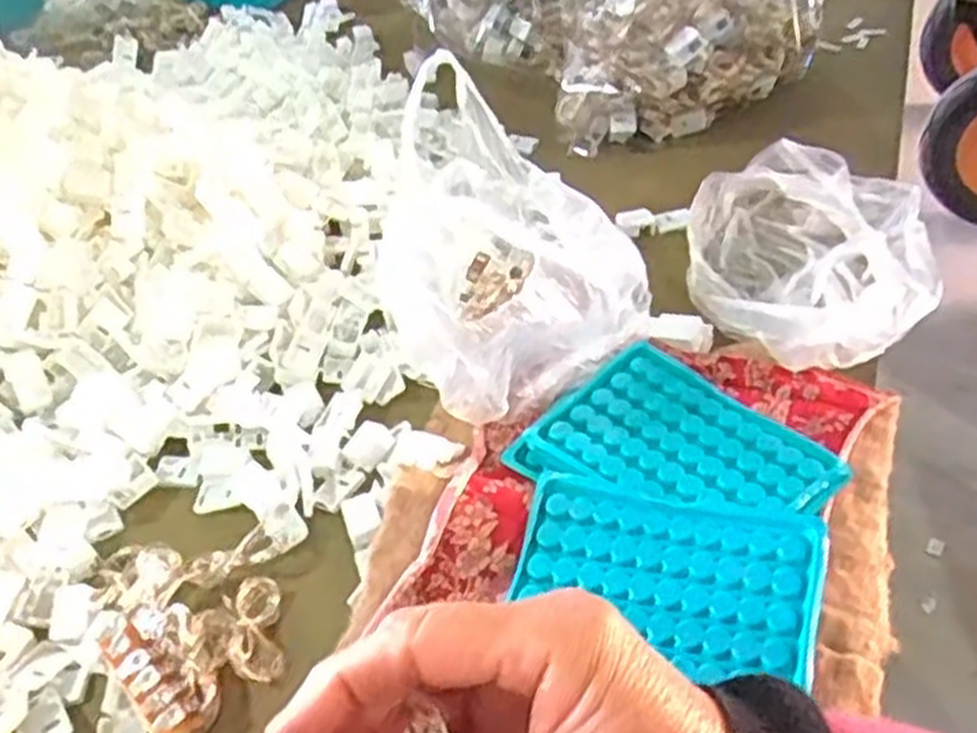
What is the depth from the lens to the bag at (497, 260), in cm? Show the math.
Edge pixels: (411, 85), (644, 337)
Physical span parallel to the image plane ≈ 18.7 cm
Apparent span = √((644 − 411)² + (337 − 85)²) = 343 px
Focal length ≈ 900 px
Distance from the camera = focal length × physical span / apparent span = 900 × 18.7 / 343 = 49.1 cm
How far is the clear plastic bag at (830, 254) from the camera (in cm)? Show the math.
Edge pixels: (686, 272), (940, 272)
Physical span parallel to the image plane ≈ 15.5 cm
Apparent span = 940 − 686 = 254 px
Distance from the camera = focal length × physical span / apparent span = 900 × 15.5 / 254 = 54.9 cm
